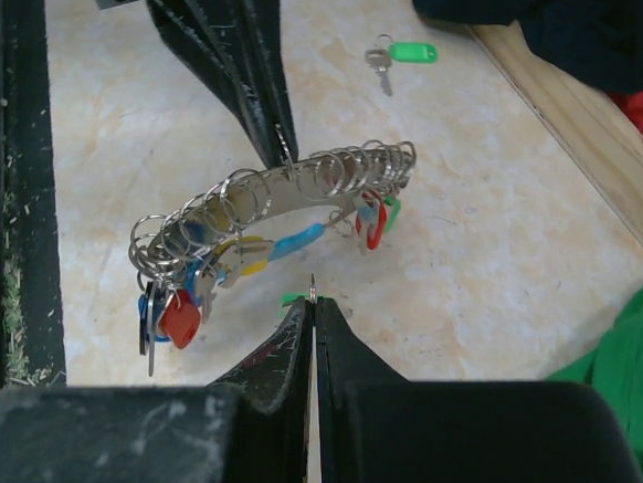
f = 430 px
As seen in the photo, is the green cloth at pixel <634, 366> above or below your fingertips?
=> The green cloth at pixel <634, 366> appears below the fingertips in the photo.
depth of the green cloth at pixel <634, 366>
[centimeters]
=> 27.5 centimetres.
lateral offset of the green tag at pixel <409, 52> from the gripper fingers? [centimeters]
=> 8.1 centimetres right or so.
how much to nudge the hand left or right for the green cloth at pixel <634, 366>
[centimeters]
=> 20.0 centimetres right, approximately.
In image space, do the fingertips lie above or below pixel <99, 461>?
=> In the picture, the fingertips are above pixel <99, 461>.
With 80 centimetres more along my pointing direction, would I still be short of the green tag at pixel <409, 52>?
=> nope
